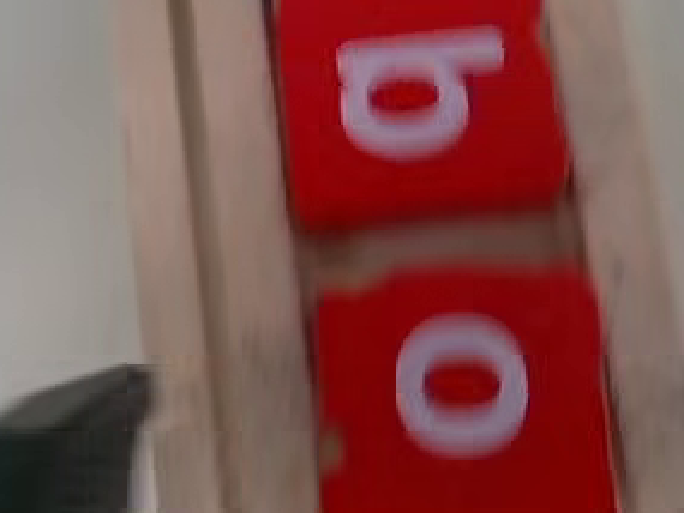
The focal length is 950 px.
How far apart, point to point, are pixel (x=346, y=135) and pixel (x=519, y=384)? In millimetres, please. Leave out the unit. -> 34
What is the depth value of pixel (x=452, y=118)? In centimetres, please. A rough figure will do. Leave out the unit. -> 11
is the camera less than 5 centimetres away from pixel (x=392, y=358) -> No
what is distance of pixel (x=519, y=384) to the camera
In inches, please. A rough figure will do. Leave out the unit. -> 4
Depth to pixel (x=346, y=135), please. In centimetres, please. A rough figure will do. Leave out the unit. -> 11
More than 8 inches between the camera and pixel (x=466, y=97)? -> No
